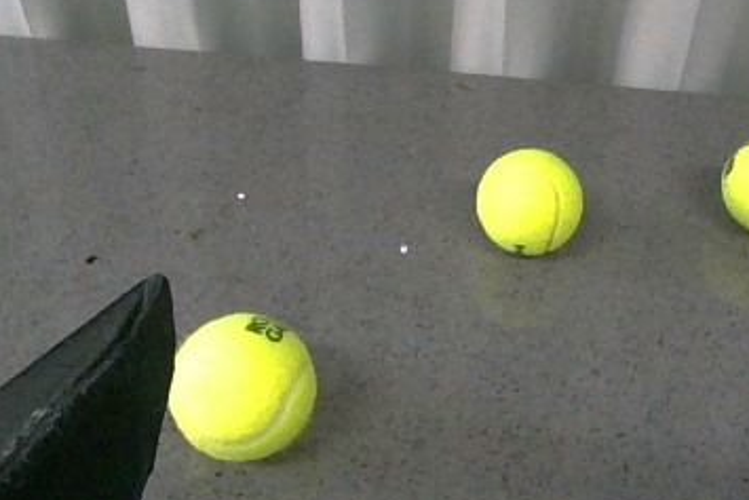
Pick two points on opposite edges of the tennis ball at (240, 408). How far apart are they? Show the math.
Actual size: about 6.4 cm
Endpoints: (231, 460), (258, 315)
Apparent size = sqrt((258 - 231)^2 + (460 - 315)^2) = 147 px
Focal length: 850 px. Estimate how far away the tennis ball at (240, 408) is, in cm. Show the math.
Depth = focal length * actual size / apparent size = 850 * 6.4 / 147 = 37.0 cm
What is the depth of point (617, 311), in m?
0.498
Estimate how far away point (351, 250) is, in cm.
53.2
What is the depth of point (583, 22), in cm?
73.1
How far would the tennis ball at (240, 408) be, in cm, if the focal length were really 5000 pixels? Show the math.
Depth = focal length * actual size / apparent size = 5000 * 6.4 / 147 = 217.7 cm
